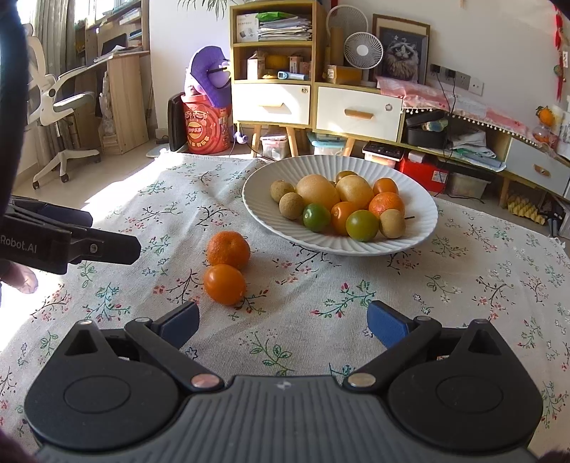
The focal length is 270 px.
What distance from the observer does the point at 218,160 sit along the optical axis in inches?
16.45

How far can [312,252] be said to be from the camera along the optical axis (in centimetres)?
24.8

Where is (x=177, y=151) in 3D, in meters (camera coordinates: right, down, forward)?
(-0.580, -0.496, 1.325)

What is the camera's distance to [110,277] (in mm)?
209

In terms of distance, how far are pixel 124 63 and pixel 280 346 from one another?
190.9cm

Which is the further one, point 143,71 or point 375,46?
point 143,71

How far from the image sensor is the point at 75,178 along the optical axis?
1.235m

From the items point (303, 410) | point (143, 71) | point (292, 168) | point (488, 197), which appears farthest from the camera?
point (143, 71)

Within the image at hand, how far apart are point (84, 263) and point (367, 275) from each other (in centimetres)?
27.7

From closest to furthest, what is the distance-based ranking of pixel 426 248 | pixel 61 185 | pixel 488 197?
pixel 426 248, pixel 488 197, pixel 61 185

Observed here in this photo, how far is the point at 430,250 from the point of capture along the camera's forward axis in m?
0.252

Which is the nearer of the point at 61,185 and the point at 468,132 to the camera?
the point at 468,132

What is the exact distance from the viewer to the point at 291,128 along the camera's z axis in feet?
3.736

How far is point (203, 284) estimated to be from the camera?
8.45 inches

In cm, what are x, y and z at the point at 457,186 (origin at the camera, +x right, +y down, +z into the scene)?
(81.3, -25.6, 101.7)

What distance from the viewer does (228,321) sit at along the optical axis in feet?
0.609

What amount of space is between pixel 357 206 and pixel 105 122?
1850 millimetres

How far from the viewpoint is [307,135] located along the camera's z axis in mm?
1206

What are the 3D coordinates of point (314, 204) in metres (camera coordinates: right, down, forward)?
(0.030, -0.034, 0.243)

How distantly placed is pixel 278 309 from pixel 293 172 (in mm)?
192

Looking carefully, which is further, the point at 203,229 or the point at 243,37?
the point at 243,37

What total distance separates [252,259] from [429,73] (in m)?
1.314

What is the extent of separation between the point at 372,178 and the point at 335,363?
0.804 feet
